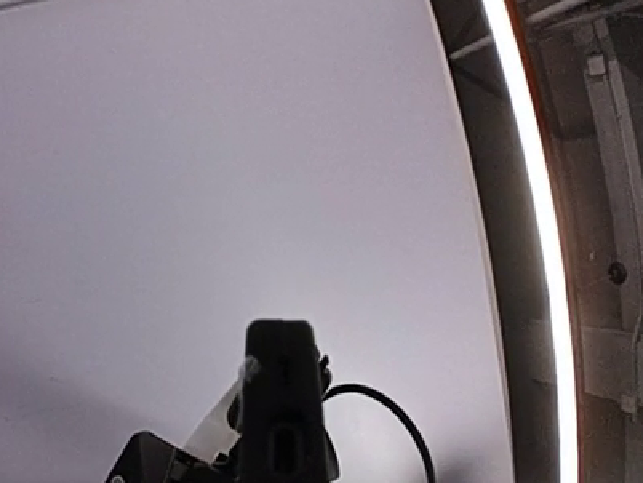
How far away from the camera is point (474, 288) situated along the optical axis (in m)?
0.932

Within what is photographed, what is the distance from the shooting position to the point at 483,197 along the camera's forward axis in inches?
115.34

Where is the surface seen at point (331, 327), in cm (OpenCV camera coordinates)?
(1.6, 12.9, 81.6)

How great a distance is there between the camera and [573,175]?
8.875 feet

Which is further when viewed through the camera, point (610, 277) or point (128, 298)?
point (610, 277)

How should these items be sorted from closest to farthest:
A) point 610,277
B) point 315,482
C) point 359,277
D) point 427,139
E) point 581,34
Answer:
point 315,482 → point 359,277 → point 427,139 → point 581,34 → point 610,277

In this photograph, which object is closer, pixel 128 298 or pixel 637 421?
pixel 128 298

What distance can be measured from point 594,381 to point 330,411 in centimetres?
214.3

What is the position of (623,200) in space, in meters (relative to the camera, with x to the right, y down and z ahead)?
(1.360, -0.192, 2.210)

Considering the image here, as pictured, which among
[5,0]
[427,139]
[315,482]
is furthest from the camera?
[427,139]

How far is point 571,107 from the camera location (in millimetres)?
2616

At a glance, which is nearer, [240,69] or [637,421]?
[240,69]

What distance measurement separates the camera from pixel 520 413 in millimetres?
2914

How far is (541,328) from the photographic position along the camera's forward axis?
107.65 inches

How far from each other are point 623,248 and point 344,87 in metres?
1.981

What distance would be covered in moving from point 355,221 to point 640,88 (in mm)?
1989

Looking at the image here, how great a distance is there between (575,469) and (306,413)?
8.454ft

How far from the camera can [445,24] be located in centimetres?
272.6

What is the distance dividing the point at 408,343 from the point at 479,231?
23.7 cm

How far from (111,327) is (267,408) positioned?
0.665 meters

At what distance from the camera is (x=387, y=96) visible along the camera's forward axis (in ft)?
2.841

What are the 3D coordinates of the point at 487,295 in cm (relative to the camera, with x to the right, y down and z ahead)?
(29.7, 9.3, 94.5)

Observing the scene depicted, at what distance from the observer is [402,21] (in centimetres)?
88.4
